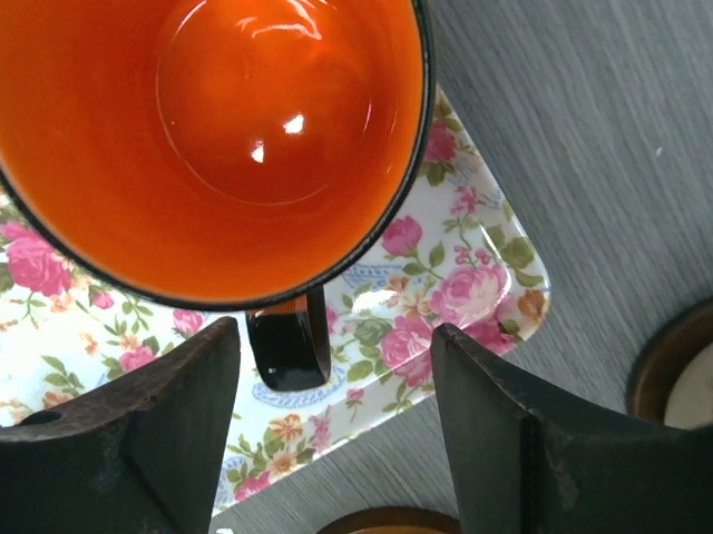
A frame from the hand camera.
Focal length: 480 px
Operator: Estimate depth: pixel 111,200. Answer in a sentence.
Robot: That's 4.5 in.
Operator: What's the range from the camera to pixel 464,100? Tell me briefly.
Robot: 6.8 in or so.
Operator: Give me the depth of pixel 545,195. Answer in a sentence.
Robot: It's about 7.2 in away.
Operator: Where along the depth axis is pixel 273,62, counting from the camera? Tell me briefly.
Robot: 6.1 in or so.
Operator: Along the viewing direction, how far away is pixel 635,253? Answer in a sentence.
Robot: It's roughly 7.5 in from the lens.
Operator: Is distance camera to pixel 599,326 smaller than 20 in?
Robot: Yes.
